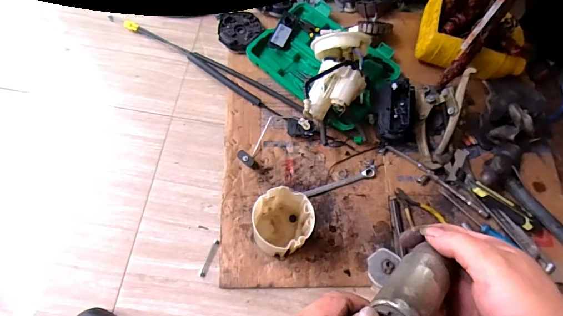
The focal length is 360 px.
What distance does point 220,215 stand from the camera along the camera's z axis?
0.710m

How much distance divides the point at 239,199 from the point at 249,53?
33.0 cm

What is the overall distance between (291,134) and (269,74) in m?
0.154

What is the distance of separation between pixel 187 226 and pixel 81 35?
1.811 ft

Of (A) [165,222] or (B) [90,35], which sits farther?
(B) [90,35]

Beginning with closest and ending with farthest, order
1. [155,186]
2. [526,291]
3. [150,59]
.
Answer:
[526,291], [155,186], [150,59]

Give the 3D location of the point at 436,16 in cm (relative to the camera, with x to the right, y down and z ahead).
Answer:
(33.2, -30.3, 77.0)

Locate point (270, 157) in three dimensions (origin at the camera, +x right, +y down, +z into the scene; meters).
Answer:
(-0.022, -0.002, 0.742)

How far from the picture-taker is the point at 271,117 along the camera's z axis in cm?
76.9

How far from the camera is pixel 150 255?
67.2cm

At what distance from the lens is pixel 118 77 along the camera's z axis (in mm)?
820

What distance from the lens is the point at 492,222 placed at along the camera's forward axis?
0.704 meters

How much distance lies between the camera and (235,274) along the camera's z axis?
65.4 cm

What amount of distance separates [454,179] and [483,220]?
0.094m

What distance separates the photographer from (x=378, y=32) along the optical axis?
0.805m

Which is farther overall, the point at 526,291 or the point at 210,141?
the point at 210,141

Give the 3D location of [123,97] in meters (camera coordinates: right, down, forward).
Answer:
(-0.354, -0.135, 0.804)

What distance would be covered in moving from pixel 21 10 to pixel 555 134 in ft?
4.400

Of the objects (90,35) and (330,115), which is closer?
(330,115)

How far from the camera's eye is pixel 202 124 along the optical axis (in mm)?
776

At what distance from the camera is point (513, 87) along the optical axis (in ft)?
2.572

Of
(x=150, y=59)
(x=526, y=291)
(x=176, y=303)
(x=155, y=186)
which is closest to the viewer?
(x=526, y=291)

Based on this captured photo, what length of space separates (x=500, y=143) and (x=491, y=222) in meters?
0.171
